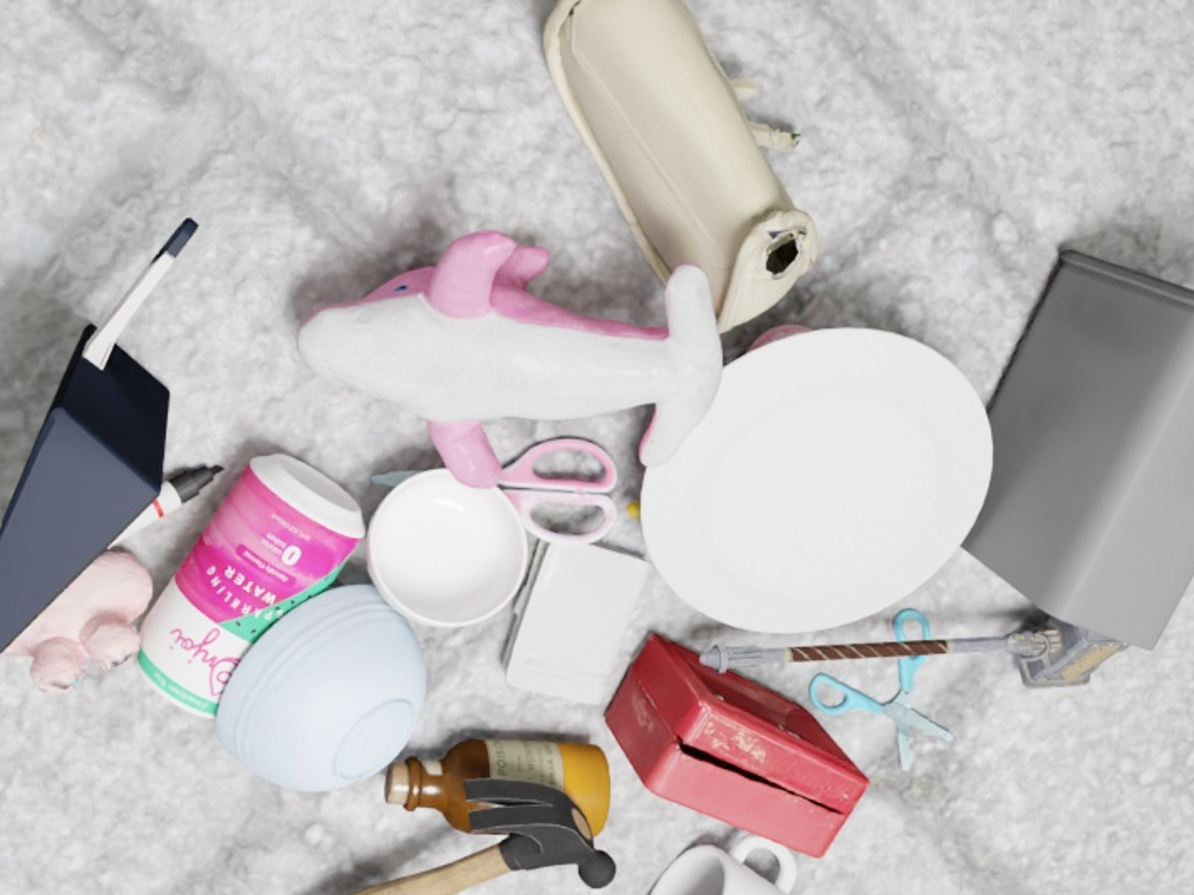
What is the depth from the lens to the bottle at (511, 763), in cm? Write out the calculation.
Edge pixels: (384, 784), (610, 790)
Physical span parallel to the image plane: about 16.1 cm
Span in the image = sqrt((610 - 384)^2 + (790 - 784)^2) = 226 px
Focal length: about 1540 px
Depth = focal length * physical span / span in the image = 1540 * 16.1 / 226 = 109.7 cm
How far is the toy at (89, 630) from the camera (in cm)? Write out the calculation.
Edge pixels: (35, 686), (149, 572)
Physical span parallel to the image plane: about 10.3 cm
Span in the image = sqrt((149 - 35)^2 + (686 - 572)^2) = 161 px
Depth = focal length * physical span / span in the image = 1540 * 10.3 / 161 = 98.5 cm
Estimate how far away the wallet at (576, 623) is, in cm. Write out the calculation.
Edge pixels: (599, 545), (549, 697)
Physical span parallel to the image plane: about 11.4 cm
Span in the image = sqrt((599 - 549)^2 + (697 - 545)^2) = 160 px
Depth = focal length * physical span / span in the image = 1540 * 11.4 / 160 = 109.7 cm
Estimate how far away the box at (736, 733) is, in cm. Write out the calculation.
Edge pixels: (615, 693), (853, 811)
Physical span parallel to the image plane: about 18.9 cm
Span in the image = sqrt((853 - 615)^2 + (811 - 693)^2) = 266 px
Depth = focal length * physical span / span in the image = 1540 * 18.9 / 266 = 109.4 cm
